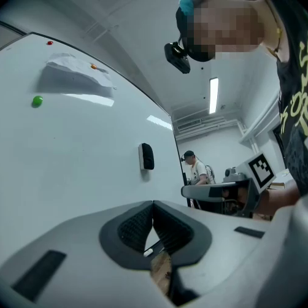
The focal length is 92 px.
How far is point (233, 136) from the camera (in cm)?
301.1
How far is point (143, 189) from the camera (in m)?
0.337
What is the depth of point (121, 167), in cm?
29.7
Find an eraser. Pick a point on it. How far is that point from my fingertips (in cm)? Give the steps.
Where the fingertips would meet: pixel (158, 199), depth: about 11.0 cm
Eraser: pixel (148, 156), depth: about 37.8 cm
Forward = object depth - fingertip depth = 37.8 - 11.0 = 26.8 cm
Right of the fingertips: about -2.2 cm
Down from the fingertips: about -5.3 cm
Straight-line distance = sqrt(forward^2 + right^2 + down^2) = sqrt(26.8^2 + (-2.2)^2 + (-5.3)^2) = 27.4 cm
